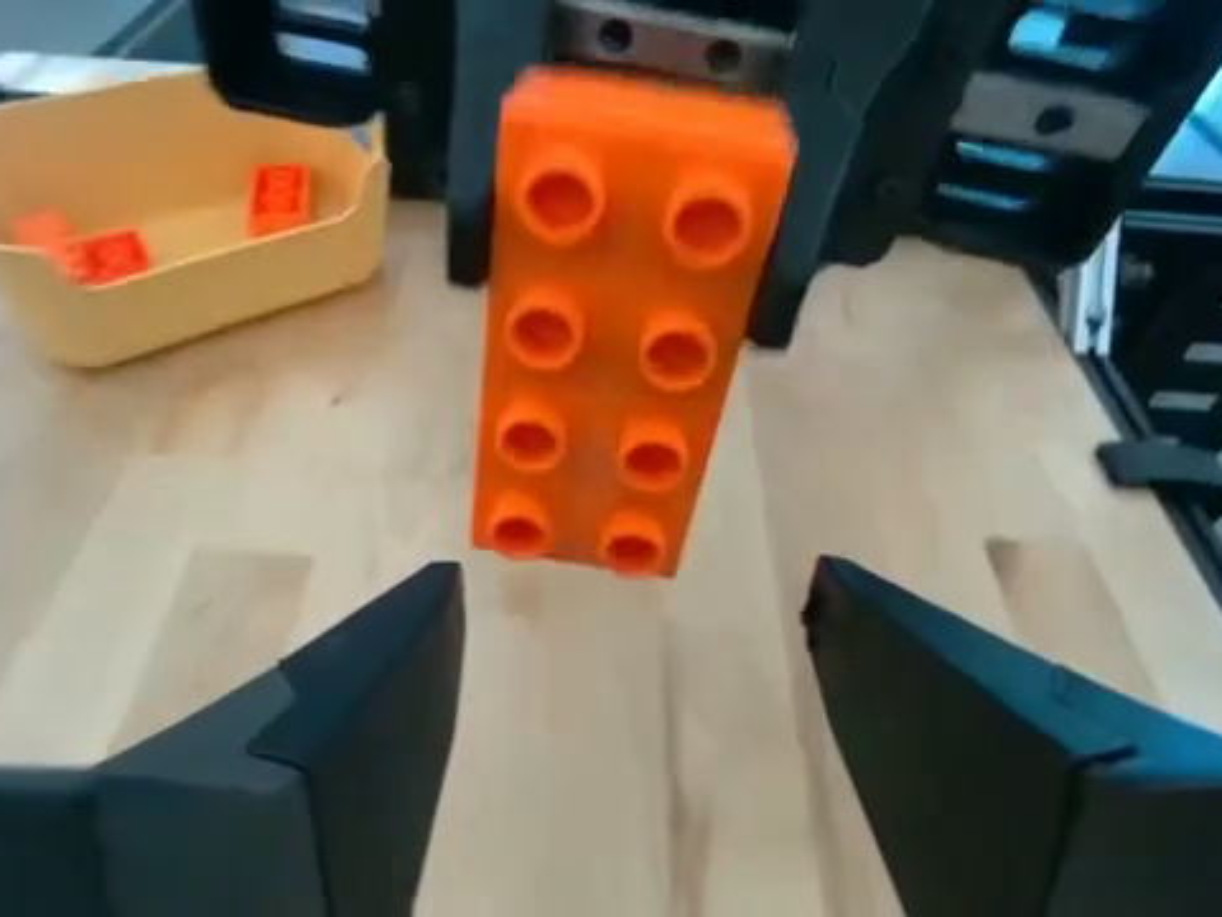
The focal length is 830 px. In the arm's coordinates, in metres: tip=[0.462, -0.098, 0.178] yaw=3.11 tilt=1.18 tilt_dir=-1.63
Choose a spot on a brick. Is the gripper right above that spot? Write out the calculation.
Brick: pixel (617, 322)
Going straight down, the gripper lands at: (638, 610)
Offset right in the image ≈ -0.007 m
Offset up in the image ≈ 0.016 m
Image right, in the arm's axes = (cos(yaw), sin(yaw)) = (cos(3.11), sin(3.11)) = (-1.000, 0.032)
Image up, in the arm's axes = (-sin(yaw), cos(yaw)) = (-0.032, -1.000)
Move = offset right × image right + offset up × image up = -0.007 × (-1.000, 0.032) + 0.016 × (-0.032, -1.000) = (0.006, -0.016) m
New position = tip + move = (0.462, -0.098) + (0.006, -0.016) = (0.468, -0.114) m
Length of the move = √(0.006² + (-0.016)²) = 0.017 m
Lined up (within 0.02 m)? 0.017 < 0.02, so yes
